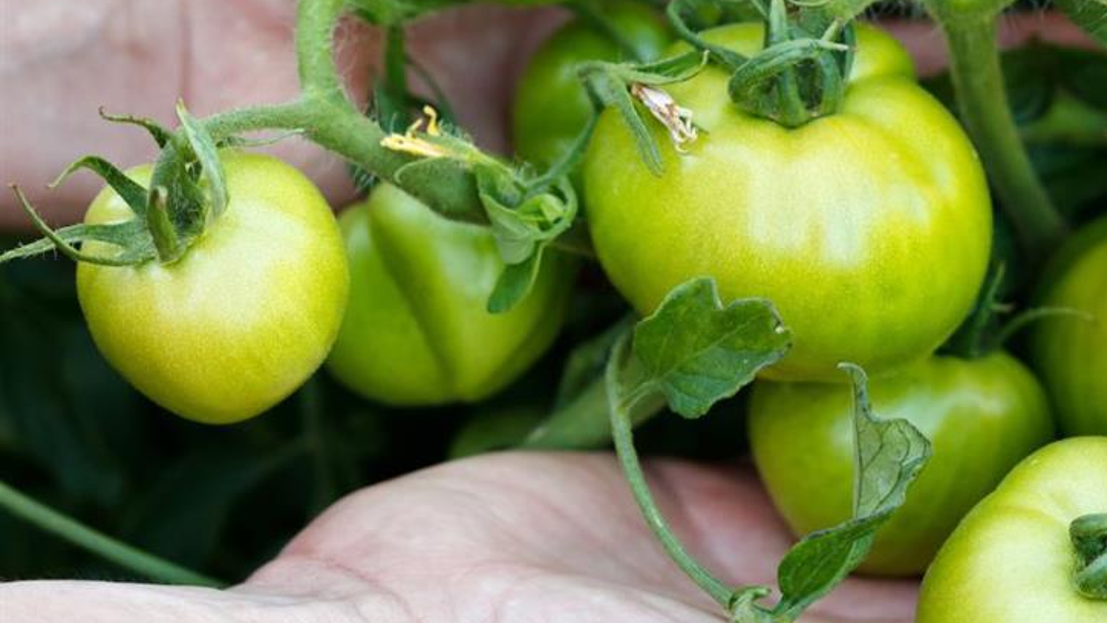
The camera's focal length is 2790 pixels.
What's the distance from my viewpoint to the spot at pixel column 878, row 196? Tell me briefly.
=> Roughly 51.3cm from the viewpoint.
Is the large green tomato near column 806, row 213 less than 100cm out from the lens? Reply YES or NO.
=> YES.
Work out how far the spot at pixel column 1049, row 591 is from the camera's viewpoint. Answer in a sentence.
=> It's 49.1cm away.
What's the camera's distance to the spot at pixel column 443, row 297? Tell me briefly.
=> About 58.7cm from the camera.
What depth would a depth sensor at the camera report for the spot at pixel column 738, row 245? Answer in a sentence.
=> I'd estimate 51.1cm.
